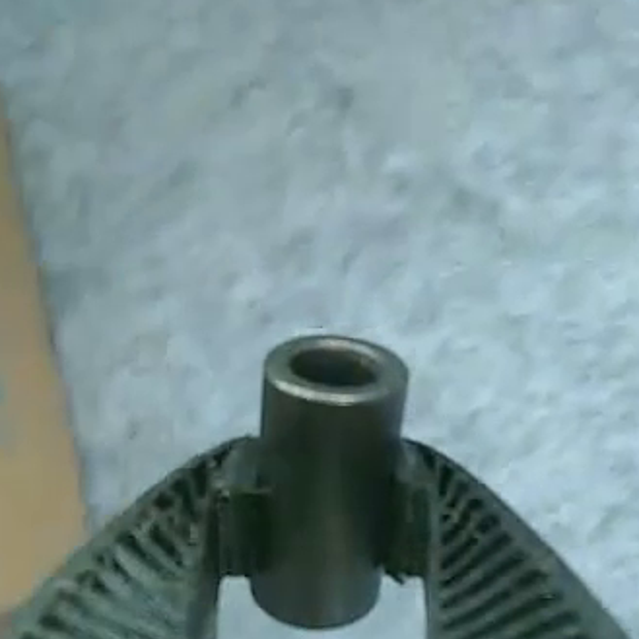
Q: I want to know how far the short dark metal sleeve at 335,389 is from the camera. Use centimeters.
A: 10.6 centimeters.
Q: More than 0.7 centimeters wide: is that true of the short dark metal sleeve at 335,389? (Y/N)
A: Y.
